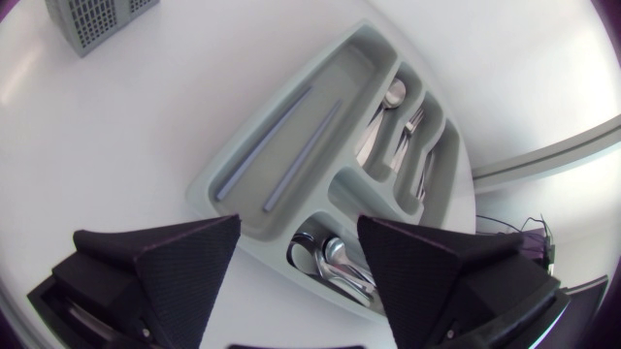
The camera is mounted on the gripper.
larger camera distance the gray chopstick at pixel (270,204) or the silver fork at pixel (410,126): the silver fork
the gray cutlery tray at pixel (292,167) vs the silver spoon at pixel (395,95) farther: the silver spoon
